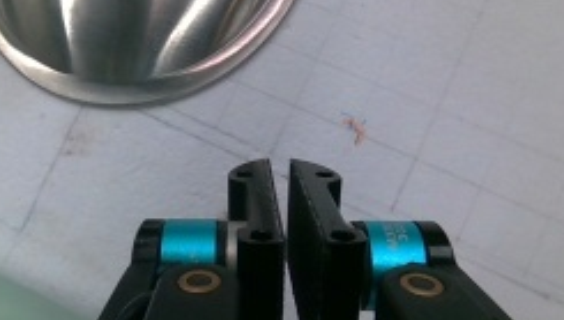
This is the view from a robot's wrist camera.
Measured from the camera, pixel (357, 10) is 194 millimetres away.
In camera coordinates, pixel (279, 127) has a depth of 188 millimetres.
Relative to the camera, pixel (102, 125) sits at a depth of 192 millimetres.
In this photo, of pixel (314, 180) and pixel (309, 146), the more distant one is pixel (309, 146).
The picture puts pixel (380, 58) at a depth of 191 millimetres.
